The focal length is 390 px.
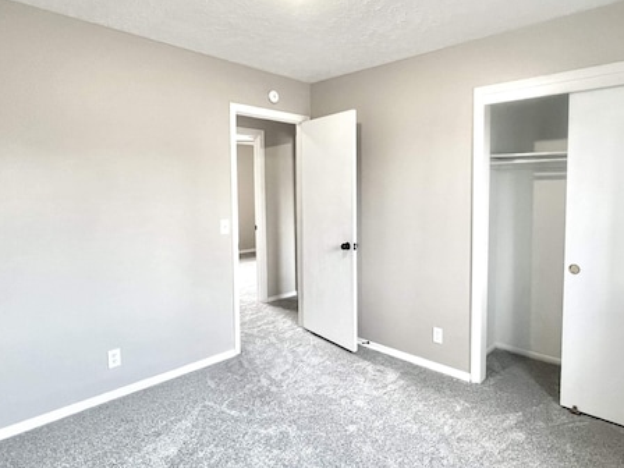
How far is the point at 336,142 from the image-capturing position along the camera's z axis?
334 cm

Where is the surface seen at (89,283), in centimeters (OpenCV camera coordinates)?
(-141, 31, 264)

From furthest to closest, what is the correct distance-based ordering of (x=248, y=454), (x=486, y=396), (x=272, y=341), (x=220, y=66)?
(x=272, y=341), (x=220, y=66), (x=486, y=396), (x=248, y=454)

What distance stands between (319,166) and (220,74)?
1.12 meters

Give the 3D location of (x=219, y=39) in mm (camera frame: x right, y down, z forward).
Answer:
(-635, -1356, 2723)

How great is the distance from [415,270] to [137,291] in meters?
2.06

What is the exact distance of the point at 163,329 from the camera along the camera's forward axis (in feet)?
9.88

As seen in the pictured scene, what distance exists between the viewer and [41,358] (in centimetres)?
250

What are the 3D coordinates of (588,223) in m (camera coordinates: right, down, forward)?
(1.65, -0.06, 2.22)

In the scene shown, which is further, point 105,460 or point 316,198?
point 316,198

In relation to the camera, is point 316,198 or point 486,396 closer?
point 486,396

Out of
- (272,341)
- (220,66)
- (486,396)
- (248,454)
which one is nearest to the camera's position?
(248,454)

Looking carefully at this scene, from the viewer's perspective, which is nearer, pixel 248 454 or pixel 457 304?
pixel 248 454

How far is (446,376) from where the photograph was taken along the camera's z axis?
9.64ft

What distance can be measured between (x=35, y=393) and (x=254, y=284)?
3.58 metres

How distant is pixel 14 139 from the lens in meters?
2.31

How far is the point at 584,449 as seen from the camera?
2042 mm

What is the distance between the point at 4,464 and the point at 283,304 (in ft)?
10.1

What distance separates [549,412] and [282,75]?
3.31m

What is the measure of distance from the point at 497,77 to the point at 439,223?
1088 mm

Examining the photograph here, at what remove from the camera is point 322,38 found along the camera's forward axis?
8.66 feet

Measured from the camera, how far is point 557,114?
3113 mm

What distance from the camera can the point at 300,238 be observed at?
3.96 meters
